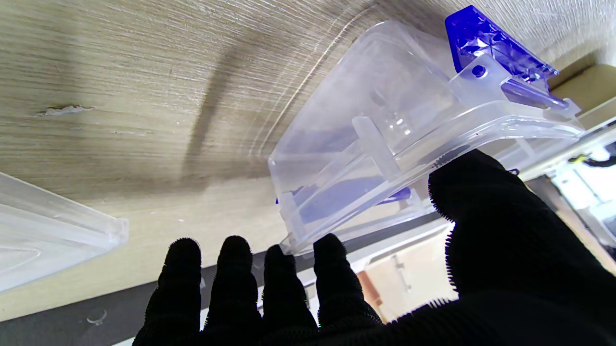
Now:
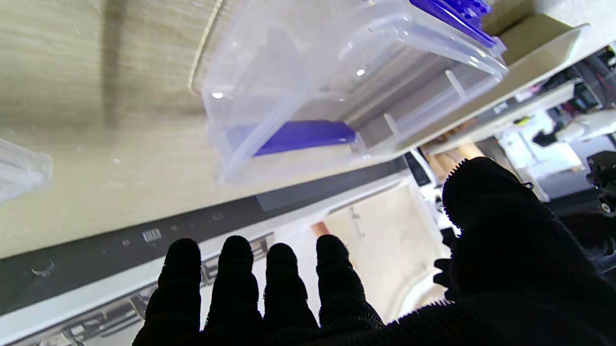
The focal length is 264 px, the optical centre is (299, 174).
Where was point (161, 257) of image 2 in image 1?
[205, 308]
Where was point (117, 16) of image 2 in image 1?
[211, 108]
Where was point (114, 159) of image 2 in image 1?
[179, 219]
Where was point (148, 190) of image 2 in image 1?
[201, 243]
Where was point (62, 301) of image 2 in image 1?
out of view
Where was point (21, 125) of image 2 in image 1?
[112, 197]
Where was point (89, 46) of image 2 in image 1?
[183, 133]
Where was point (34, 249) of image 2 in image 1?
[91, 297]
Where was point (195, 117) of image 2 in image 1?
[257, 180]
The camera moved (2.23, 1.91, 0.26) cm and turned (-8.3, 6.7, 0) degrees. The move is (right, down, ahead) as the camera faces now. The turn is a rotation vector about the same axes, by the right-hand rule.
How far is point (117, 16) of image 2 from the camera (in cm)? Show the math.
In image 1: (211, 108)
Lens distortion: small
Corrected for the turn = (211, 108) rotated by (8.3, -6.7, 0) degrees = (170, 61)
Disparity in x = 170 - 117 = 53 px
Pixels from centre = 170 - 299 = -129 px
Depth = (focal length * move right - pixels from centre * move ahead) / disparity = (264 * 2.23 - (-129) * 0.26) / 53 = (588.72 - (-33.54)) / 53 = 622.26 / 53 = 11.7 cm
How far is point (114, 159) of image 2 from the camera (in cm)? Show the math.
In image 1: (179, 219)
Lens distortion: small
Corrected for the turn = (179, 219) rotated by (8.3, -6.7, 0) degrees = (142, 182)
Disparity in x = 142 - 114 = 28 px
Pixels from centre = 142 - 299 = -157 px
Depth = (focal length * move right - pixels from centre * move ahead) / disparity = (264 * 2.23 - (-157) * 0.26) / 28 = (588.72 - (-40.82)) / 28 = 629.54 / 28 = 22.5 cm
